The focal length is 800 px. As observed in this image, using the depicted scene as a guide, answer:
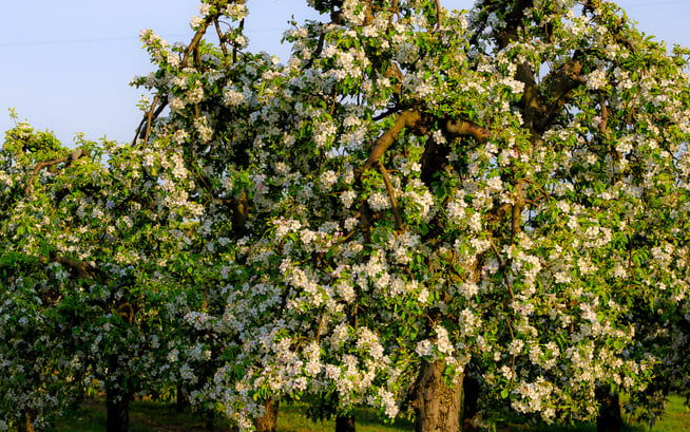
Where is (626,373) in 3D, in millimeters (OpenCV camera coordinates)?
(6647, 3724, 19435)

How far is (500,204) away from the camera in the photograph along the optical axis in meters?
15.3

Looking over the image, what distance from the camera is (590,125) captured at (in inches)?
689

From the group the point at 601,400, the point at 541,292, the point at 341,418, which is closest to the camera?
the point at 541,292

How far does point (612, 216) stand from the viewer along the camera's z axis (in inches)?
607

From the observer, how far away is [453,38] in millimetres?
16282

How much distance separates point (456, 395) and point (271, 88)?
7285 millimetres

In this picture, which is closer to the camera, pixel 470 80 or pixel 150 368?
pixel 470 80

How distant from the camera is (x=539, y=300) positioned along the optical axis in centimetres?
1510

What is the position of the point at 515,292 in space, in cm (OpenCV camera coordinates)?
(305, 136, 1456)

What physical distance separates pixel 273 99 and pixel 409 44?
2.75m

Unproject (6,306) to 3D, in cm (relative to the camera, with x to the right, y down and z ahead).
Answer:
(-923, 248, 2135)

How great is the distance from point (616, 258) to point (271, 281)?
24.7ft

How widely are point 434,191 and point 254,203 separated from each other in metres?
4.13

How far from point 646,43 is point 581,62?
140 centimetres

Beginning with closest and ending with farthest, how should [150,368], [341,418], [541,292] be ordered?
[541,292]
[150,368]
[341,418]

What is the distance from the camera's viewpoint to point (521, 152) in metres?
14.9

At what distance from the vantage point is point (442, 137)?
1457 centimetres

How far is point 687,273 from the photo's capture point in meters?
18.4

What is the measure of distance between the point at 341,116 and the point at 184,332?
25.6ft

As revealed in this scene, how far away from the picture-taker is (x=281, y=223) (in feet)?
42.5

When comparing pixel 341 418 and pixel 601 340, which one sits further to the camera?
pixel 341 418
